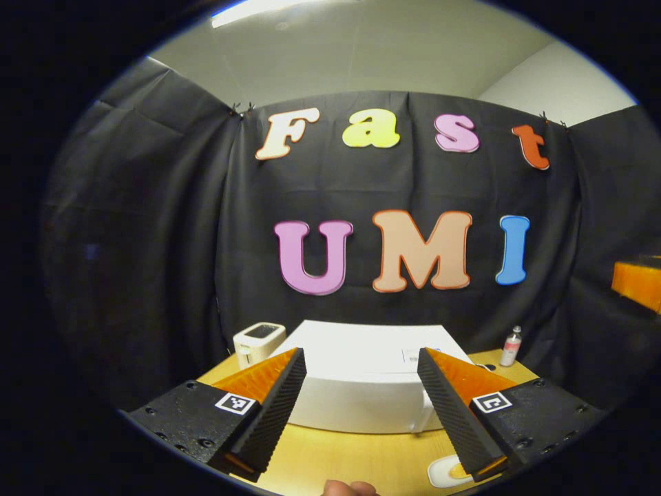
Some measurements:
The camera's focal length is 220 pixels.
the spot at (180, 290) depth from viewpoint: 69 centimeters
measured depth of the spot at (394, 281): 68 centimeters
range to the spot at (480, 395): 6 centimeters
